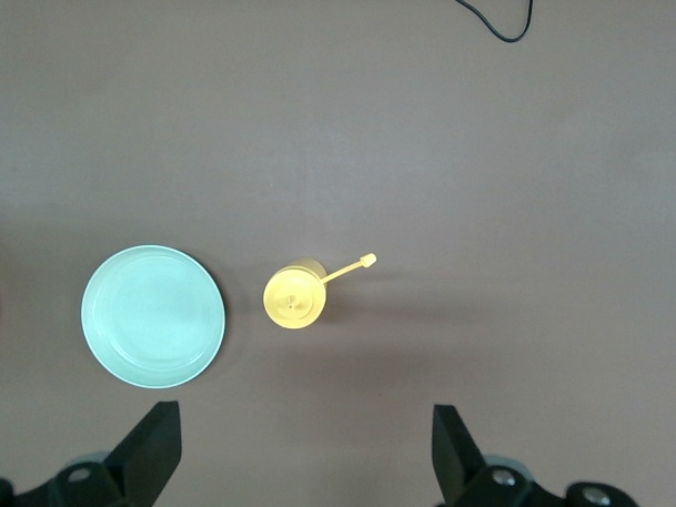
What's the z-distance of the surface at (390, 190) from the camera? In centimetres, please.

58.7 centimetres

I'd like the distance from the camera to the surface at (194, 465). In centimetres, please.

62.2 centimetres

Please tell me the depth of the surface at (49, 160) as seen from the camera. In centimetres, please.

59.8 centimetres

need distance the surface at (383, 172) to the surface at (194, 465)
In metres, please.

0.502 metres

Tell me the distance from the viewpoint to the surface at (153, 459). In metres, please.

0.128 metres

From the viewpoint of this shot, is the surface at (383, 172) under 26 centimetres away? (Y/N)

N

